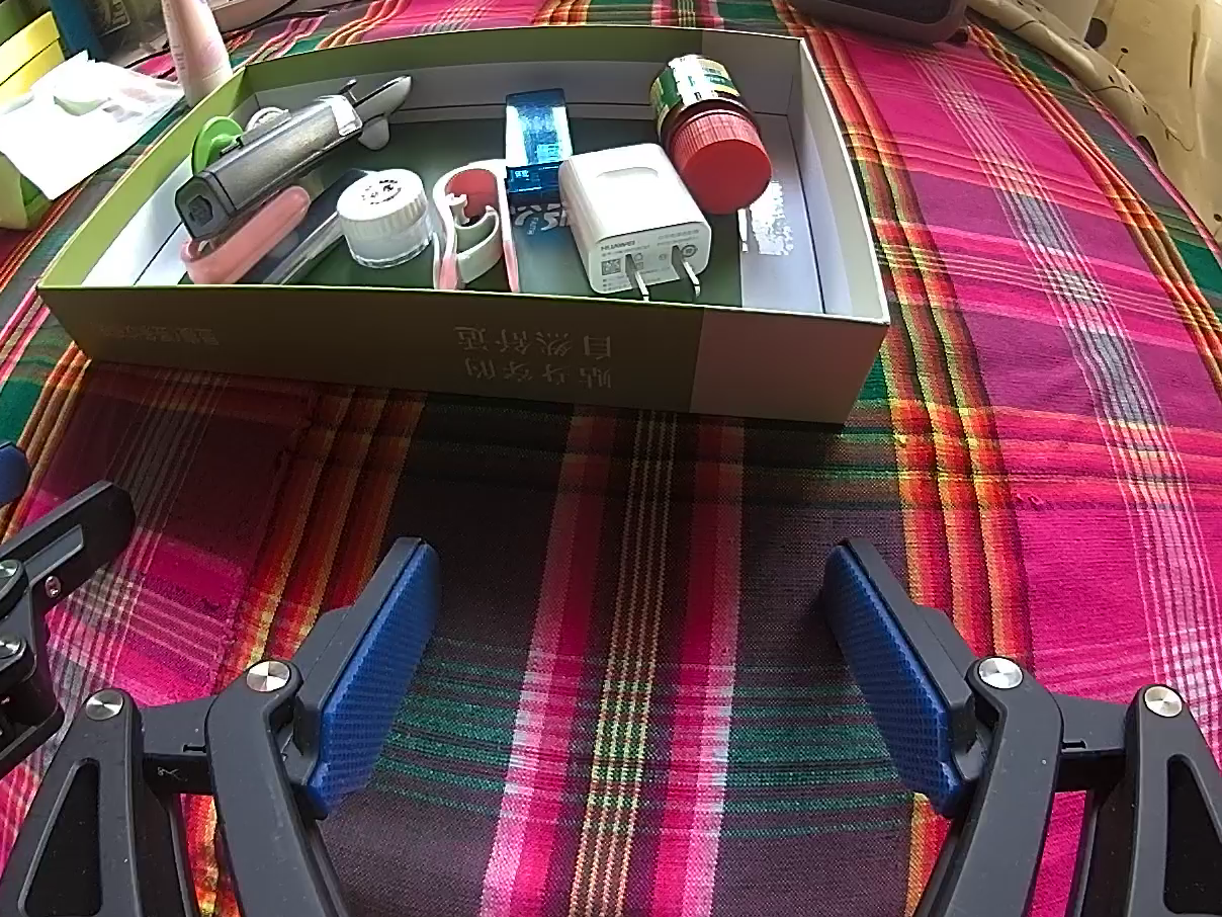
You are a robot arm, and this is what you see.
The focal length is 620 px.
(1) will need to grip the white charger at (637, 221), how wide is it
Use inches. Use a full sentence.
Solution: The white charger at (637, 221) is approximately 1.3 in in width.
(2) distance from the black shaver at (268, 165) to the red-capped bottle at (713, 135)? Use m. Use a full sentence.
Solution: distance from the black shaver at (268, 165) to the red-capped bottle at (713, 135) is roughly 0.132 m
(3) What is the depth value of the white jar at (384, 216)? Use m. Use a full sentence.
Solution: The camera is separated from the white jar at (384, 216) by 0.160 m.
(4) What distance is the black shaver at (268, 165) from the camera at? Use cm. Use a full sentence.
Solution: In this image, the depth of the black shaver at (268, 165) is roughly 15.7 cm.
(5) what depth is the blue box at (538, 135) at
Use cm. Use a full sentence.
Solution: The distance between the lens and the blue box at (538, 135) is 18.8 cm.
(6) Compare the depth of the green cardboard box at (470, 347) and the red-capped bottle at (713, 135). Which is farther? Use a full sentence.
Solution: In terms of distance to the camera, between the green cardboard box at (470, 347) and the red-capped bottle at (713, 135) the larger belongs to the red-capped bottle.
